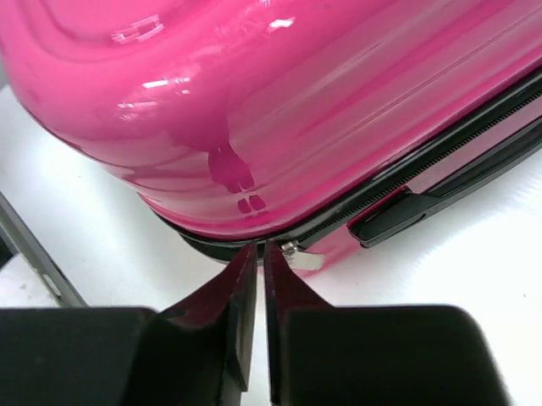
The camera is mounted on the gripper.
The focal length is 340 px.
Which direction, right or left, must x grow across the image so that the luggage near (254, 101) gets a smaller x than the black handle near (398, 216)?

Right

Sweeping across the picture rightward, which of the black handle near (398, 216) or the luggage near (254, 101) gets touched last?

The black handle

